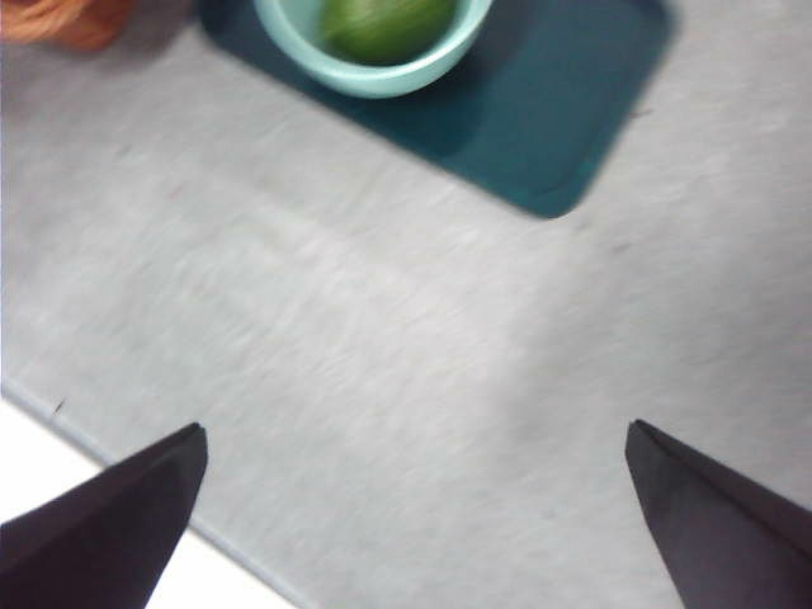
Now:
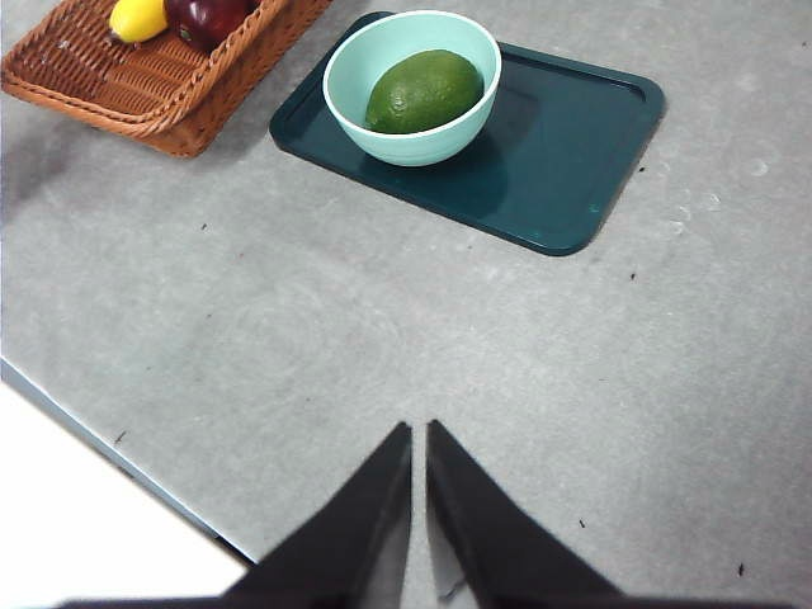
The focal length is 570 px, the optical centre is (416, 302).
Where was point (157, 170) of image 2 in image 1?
[60, 65]
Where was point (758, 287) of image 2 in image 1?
[748, 269]
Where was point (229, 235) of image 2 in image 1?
[158, 163]
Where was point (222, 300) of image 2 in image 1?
[158, 249]
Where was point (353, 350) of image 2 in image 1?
[314, 320]
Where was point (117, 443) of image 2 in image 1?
[54, 415]
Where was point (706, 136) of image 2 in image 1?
[722, 74]
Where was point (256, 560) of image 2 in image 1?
[220, 542]
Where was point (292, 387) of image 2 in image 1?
[247, 360]
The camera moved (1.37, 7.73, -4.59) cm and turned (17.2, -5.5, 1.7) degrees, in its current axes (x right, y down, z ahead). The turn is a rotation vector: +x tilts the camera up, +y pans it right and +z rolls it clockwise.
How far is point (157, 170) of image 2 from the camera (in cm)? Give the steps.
In image 1: (60, 65)
Lens distortion: small
With the camera's turn undone = (60, 65) rotated by (-17.2, 5.5, -1.7) degrees = (149, 264)
Parallax in y = 264 - 170 = 94 px
Pixels from centre = 264 - 302 = -38 px
Depth = (focal length * move down - pixels from centre * move ahead) / parallax = (570 * 7.73 - (-38) * (-4.59)) / 94 = (4406.1 - 174.42) / 94 = 4231.68 / 94 = 45.0 cm
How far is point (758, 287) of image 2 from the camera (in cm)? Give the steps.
In image 1: (748, 269)
Lens distortion: small
With the camera's turn undone = (748, 269) rotated by (-17.2, 5.5, -1.7) degrees = (838, 435)
Parallax in y = 435 - 287 = 148 px
Pixels from centre = 435 - 302 = 133 px
Depth = (focal length * move down - pixels from centre * move ahead) / parallax = (570 * 7.73 - 133 * (-4.59)) / 148 = (4406.1 - (-610.47)) / 148 = 5016.57 / 148 = 33.9 cm
